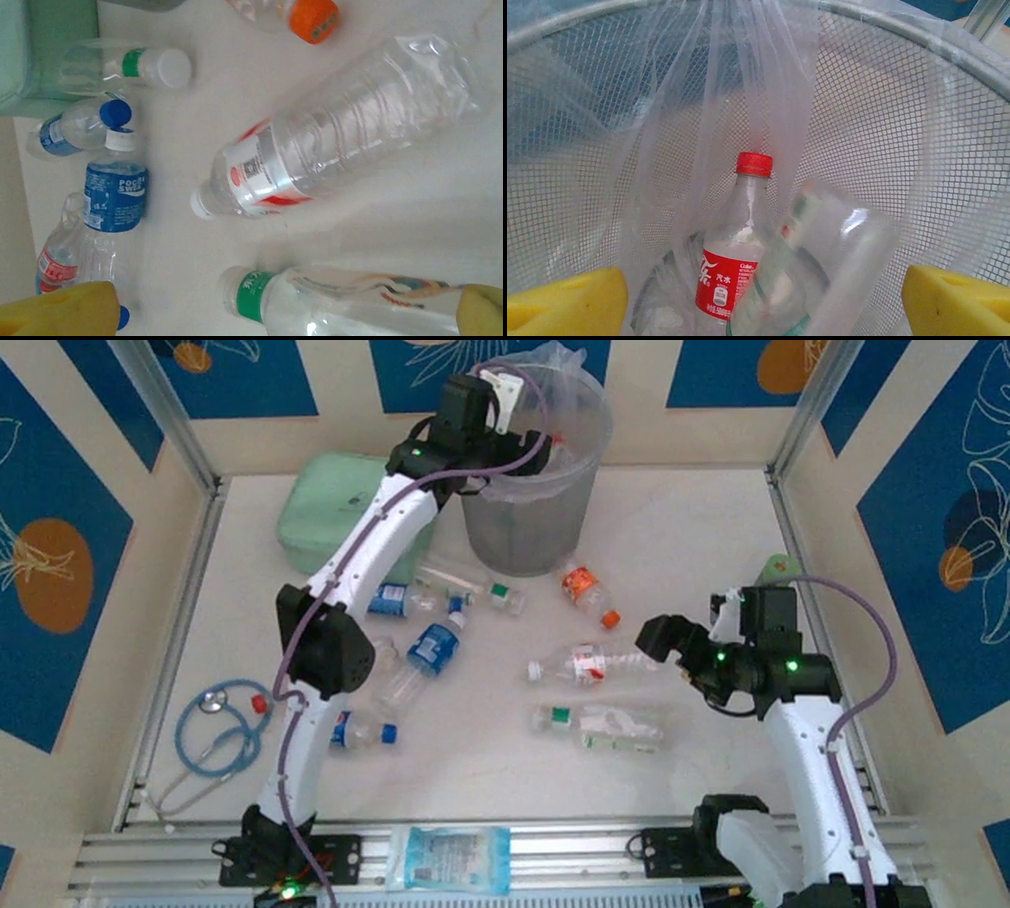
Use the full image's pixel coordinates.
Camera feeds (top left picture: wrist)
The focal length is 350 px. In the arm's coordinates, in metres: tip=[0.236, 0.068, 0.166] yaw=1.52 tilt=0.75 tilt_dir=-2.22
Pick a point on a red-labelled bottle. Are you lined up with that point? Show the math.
Red-labelled bottle: at (337, 139)
Going straight down, the gripper lands at: (439, 215)
Error right in the image ≈ -0.039 m
Error up in the image ≈ 0.045 m
Image right, in the arm's axes = (cos(yaw), sin(yaw)) = (cos(1.52), sin(1.52)) = (0.051, 0.999)
Image up, in the arm's axes = (-sin(yaw), cos(yaw)) = (-0.999, 0.051)
Move = error right × image right + error up × image up = -0.039 × (0.051, 0.999) + 0.045 × (-0.999, 0.051) = (-0.047, -0.037) m
New position = tip + move = (0.236, 0.068) + (-0.047, -0.037) = (0.189, 0.031) m
Distance to move = √((-0.047)² + (-0.037)²) = 0.060 m
Lined up (within 0.02 m)? 0.060 ≥ 0.02, so no
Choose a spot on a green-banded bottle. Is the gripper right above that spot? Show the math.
Green-banded bottle: at (356, 326)
Going straight down, the gripper lands at: (439, 215)
Error right in the image ≈ -0.028 m
Error up in the image ≈ -0.058 m
Image right, in the arm's axes = (cos(yaw), sin(yaw)) = (cos(1.52), sin(1.52)) = (0.051, 0.999)
Image up, in the arm's axes = (-sin(yaw), cos(yaw)) = (-0.999, 0.051)
Move = error right × image right + error up × image up = -0.028 × (0.051, 0.999) + (-0.058) × (-0.999, 0.051) = (0.057, -0.031) m
New position = tip + move = (0.236, 0.068) + (0.057, -0.031) = (0.293, 0.037) m
Distance to move = √(0.057² + (-0.031)²) = 0.065 m
Lined up (within 0.02 m)? 0.065 ≥ 0.02, so no
